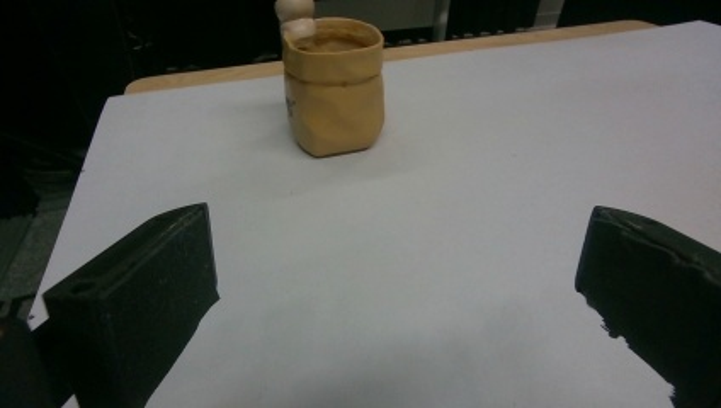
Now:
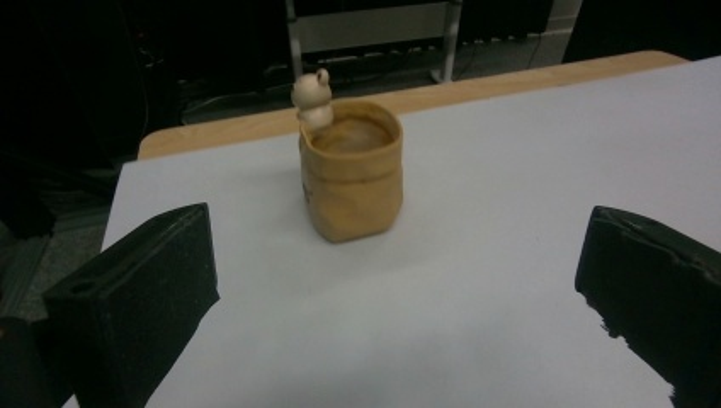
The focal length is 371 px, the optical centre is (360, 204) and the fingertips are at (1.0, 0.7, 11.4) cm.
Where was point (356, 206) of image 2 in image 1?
[337, 112]
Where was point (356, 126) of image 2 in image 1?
[339, 48]
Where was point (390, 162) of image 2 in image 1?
[370, 65]
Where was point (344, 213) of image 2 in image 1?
[326, 120]
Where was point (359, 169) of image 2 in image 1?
[340, 68]
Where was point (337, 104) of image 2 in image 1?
[320, 22]
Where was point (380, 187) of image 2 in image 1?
[361, 93]
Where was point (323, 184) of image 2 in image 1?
[305, 87]
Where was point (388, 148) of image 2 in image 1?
[368, 49]
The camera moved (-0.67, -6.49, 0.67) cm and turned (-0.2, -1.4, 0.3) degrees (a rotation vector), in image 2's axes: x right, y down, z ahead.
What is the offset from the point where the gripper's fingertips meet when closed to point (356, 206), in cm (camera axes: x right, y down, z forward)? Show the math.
In image 1: (337, 112)
Lens distortion: small
With the camera's turn undone = (337, 112) rotated by (0.2, 1.4, -0.3) degrees = (346, 111)
Disparity in y = 111 - 206 = -95 px
Pixels from centre = 111 - 204 = -93 px
Depth = (focal length * move down - pixels from centre * move ahead) / disparity = (371 * (-6.49) - (-93) * 0.67) / (-95) = (-2407.79 - (-62.31)) / (-95) = -2345.48 / (-95) = 24.7 cm
Right of the camera = (x - centre x) * depth / focal length = (356 - 360) * 24.7 / 371 = -0.3 cm
Down from the camera = (y - centre y) * depth / focal length = (206 - 204) * 24.7 / 371 = 0.1 cm
Offset = (right, down, depth) - fingertips = (-0.3, 0.1, 24.7) - (1.0, 0.7, 11.4) = (-1.3, -0.6, 13.3) cm
If I closed now, would that point be between the fingertips? no
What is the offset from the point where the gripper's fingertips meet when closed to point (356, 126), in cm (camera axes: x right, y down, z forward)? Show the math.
In image 1: (339, 48)
Lens distortion: small
With the camera's turn undone = (339, 48) rotated by (0.2, 1.4, -0.3) degrees = (347, 47)
Disparity in y = 47 - 126 = -79 px
Pixels from centre = 47 - 204 = -157 px
Depth = (focal length * move down - pixels from centre * move ahead) / disparity = (371 * (-6.49) - (-157) * 0.67) / (-79) = (-2407.79 - (-105.19)) / (-79) = -2302.6 / (-79) = 29.1 cm
Right of the camera = (x - centre x) * depth / focal length = (356 - 360) * 29.1 / 371 = -0.3 cm
Down from the camera = (y - centre y) * depth / focal length = (126 - 204) * 29.1 / 371 = -6.1 cm
Offset = (right, down, depth) - fingertips = (-0.3, -6.1, 29.1) - (1.0, 0.7, 11.4) = (-1.3, -6.8, 17.7) cm
If I closed now, would that point be between the fingertips? no
